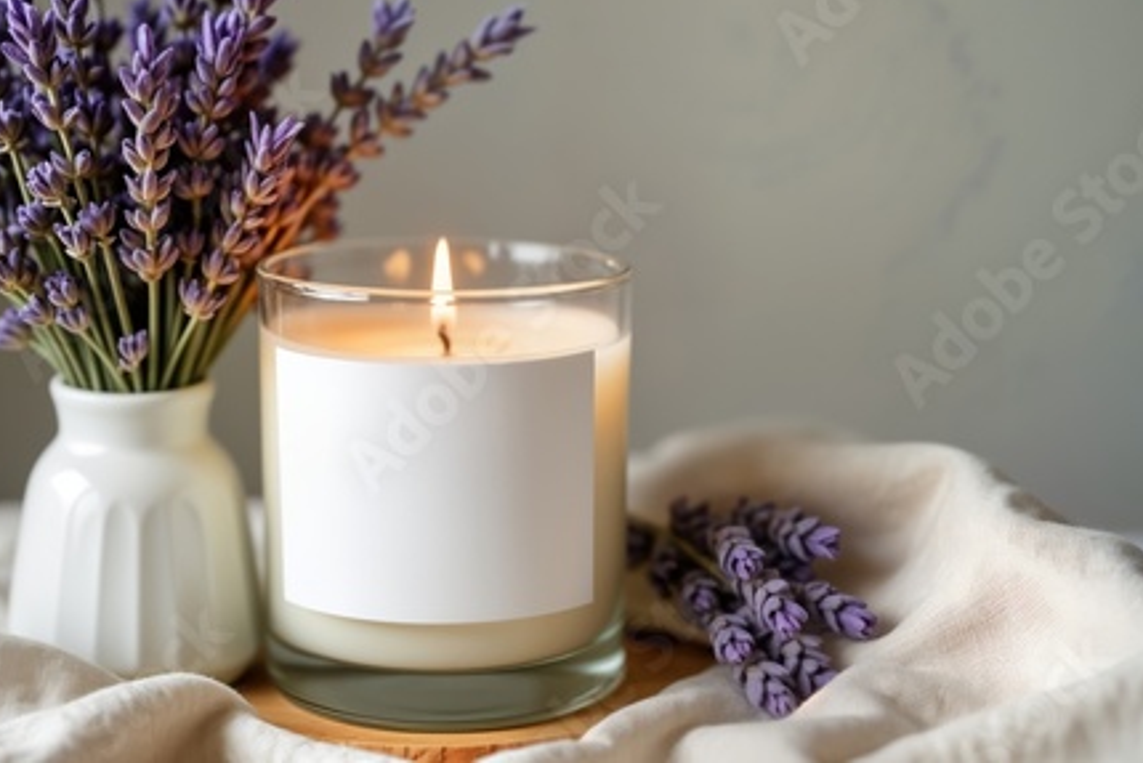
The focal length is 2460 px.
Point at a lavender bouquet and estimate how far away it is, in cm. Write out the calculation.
Pixel: (753, 594)
Edges: (671, 517), (833, 665)
Apparent span = √((833 - 671)² + (665 - 517)²) = 219 px
Actual span ≈ 4.9 cm
Depth = focal length · actual span / apparent span = 2460 · 4.9 / 219 = 55.0 cm
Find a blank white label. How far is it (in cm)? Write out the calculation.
Pixel: (437, 487)
Edges: (280, 477), (594, 495)
Apparent span = √((594 - 280)² + (495 - 477)²) = 315 px
Actual span ≈ 6.7 cm
Depth = focal length · actual span / apparent span = 2460 · 6.7 / 315 = 52.3 cm
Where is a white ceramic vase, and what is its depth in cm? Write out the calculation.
Pixel: (136, 538)
Edges: (104, 394), (166, 671)
Apparent span = √((166 - 104)² + (671 - 394)²) = 284 px
Actual span ≈ 6.3 cm
Depth = focal length · actual span / apparent span = 2460 · 6.3 / 284 = 54.6 cm
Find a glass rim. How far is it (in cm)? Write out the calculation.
Pixel: (458, 293)
Edges: (256, 269), (631, 269)
Apparent span = 631 - 256 = 375 px
Actual span ≈ 8.4 cm
Depth = focal length · actual span / apparent span = 2460 · 8.4 / 375 = 55.1 cm
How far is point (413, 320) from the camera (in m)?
0.532
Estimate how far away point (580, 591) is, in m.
0.538
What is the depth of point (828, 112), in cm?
67.5
